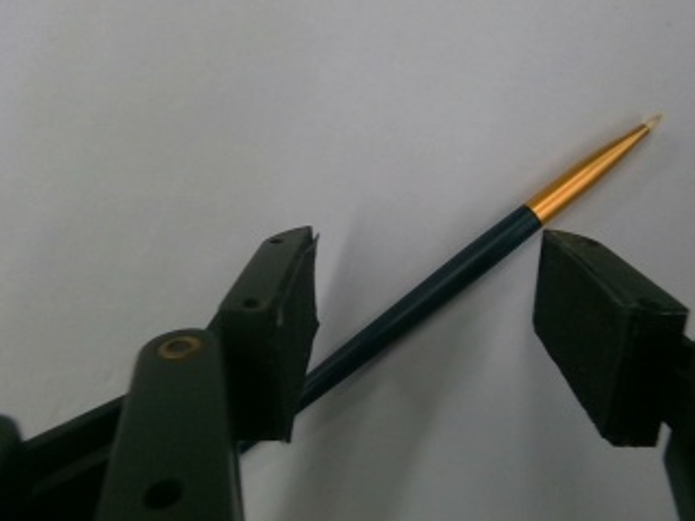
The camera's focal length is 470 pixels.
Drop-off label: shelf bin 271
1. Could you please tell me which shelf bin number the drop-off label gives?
The label gives shelf bin 271.
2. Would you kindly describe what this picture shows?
A slim, dark-handled tool with a gold-coloured section and a pale pointed tip lies diagonally on a plain light surface between two black gripper jaws.
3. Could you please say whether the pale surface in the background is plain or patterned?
Plain, with no pattern.
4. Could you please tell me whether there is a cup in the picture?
No, there isn't.
5. distance from camera to the surface at 670,176, in inches?
Estimated at 4.7 inches.
